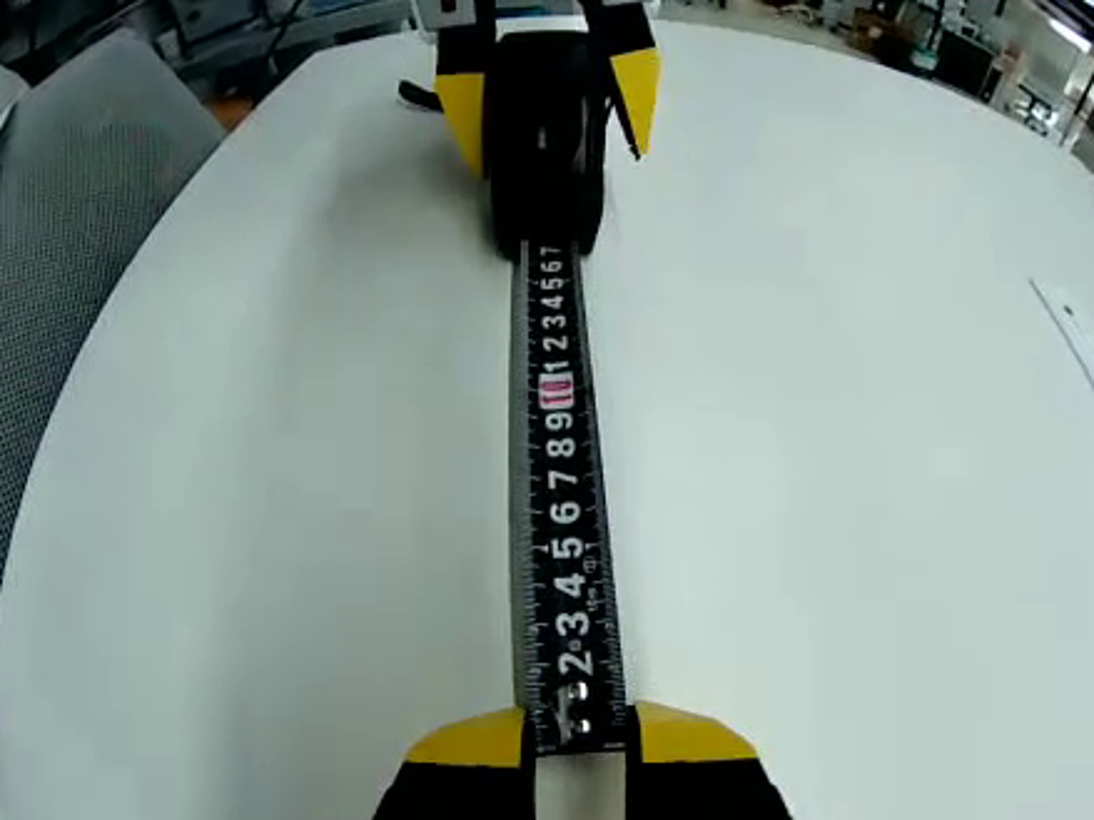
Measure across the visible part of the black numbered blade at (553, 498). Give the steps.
True span ≈ 2.4 cm
Opposite edges: (511, 502), (601, 494)
Span in the image = √((601 − 511)² + (502 − 494)²) = 90 px
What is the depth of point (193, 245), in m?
0.222
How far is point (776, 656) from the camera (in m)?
0.135
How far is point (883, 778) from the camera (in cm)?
11.6
